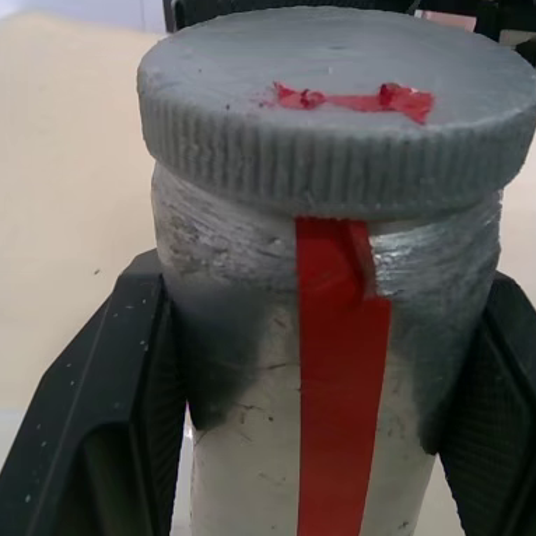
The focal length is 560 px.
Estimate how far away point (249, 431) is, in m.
0.073
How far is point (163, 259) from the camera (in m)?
0.073
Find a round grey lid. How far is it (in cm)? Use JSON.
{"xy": [286, 165], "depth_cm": 5.5}
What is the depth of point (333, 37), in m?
0.077
